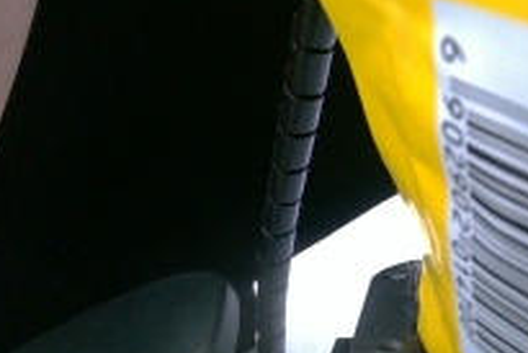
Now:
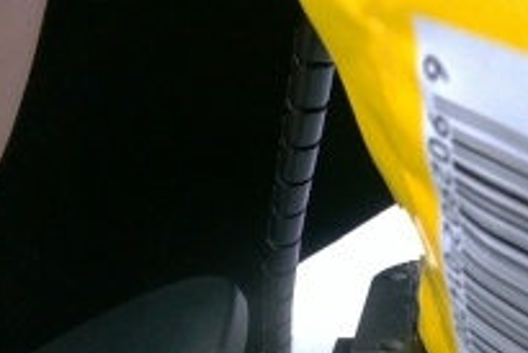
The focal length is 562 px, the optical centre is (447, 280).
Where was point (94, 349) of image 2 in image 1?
[80, 345]
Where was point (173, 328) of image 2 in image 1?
[163, 324]
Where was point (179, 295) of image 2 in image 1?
[168, 290]
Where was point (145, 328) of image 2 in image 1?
[134, 324]
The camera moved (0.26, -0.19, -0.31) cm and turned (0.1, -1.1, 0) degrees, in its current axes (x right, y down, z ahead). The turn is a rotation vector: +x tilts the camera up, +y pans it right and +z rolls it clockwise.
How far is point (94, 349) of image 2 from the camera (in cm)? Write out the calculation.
Same point in image 1: (80, 345)
Lens distortion: small
With the camera's turn undone = (80, 345) rotated by (-0.1, 1.1, 0) degrees = (95, 345)
Shift in y = 345 - 349 = -4 px, too small to triangulate
Depth by eye ≈ 27.2 cm
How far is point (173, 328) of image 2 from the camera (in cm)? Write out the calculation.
Same point in image 1: (163, 324)
Lens distortion: small
With the camera's turn undone = (163, 324) rotated by (-0.1, 1.1, 0) degrees = (176, 325)
Shift in x = 176 - 173 = 3 px, too small to triangulate
Depth by eye ≈ 26.4 cm
